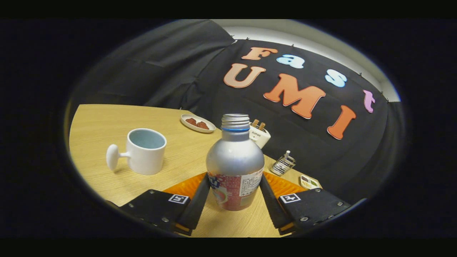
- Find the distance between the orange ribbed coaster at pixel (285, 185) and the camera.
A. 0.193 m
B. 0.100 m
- B.
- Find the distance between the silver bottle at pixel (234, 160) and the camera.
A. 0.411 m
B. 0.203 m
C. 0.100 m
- C.
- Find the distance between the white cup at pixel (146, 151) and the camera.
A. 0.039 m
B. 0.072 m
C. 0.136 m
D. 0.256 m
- C.
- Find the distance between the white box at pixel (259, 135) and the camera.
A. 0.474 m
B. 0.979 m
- A.
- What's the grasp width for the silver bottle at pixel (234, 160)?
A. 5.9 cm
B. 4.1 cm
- A.
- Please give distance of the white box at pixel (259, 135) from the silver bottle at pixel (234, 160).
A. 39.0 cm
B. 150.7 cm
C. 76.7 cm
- A.
